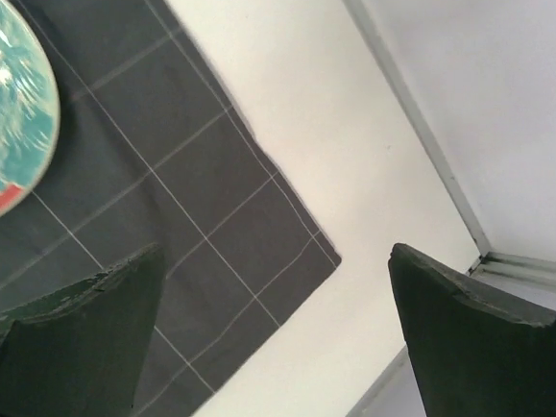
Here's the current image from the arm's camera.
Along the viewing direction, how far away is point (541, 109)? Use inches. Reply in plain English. Along the camera's viewing axis, point (541, 109) is 15.5 inches out.
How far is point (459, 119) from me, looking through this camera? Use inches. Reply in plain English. The image puts point (459, 119) at a depth of 18.8 inches.
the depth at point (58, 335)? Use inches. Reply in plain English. In this image, the depth of point (58, 335) is roughly 3.0 inches.
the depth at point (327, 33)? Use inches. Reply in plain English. The estimated depth of point (327, 33) from the camera is 17.4 inches.
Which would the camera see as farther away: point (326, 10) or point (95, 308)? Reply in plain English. Of point (326, 10) and point (95, 308), the camera is farther from point (326, 10).
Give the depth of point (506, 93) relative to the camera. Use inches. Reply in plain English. Point (506, 93) is at a depth of 16.1 inches.
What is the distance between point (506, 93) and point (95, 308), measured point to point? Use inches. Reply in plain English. The distance separating point (506, 93) and point (95, 308) is roughly 18.1 inches.
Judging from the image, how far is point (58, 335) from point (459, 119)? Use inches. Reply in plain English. In the real scene, point (58, 335) and point (459, 119) are separated by 20.0 inches, point to point.
